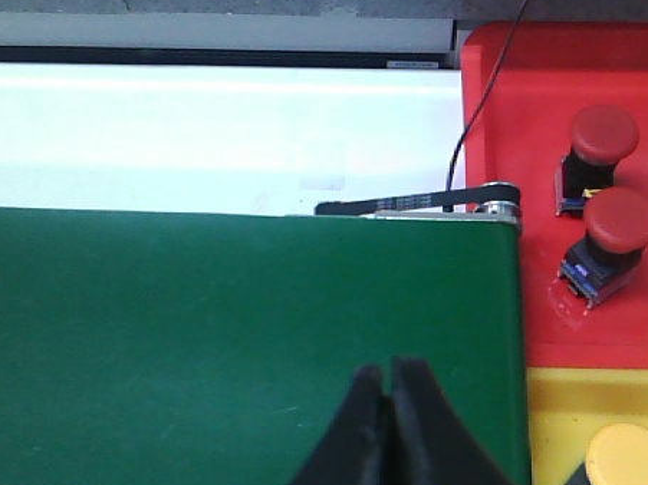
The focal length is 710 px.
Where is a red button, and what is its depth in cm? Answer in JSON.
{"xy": [622, 220], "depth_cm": 36.6}
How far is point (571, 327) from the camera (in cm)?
41.7
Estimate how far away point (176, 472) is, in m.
0.319
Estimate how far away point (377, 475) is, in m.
0.080
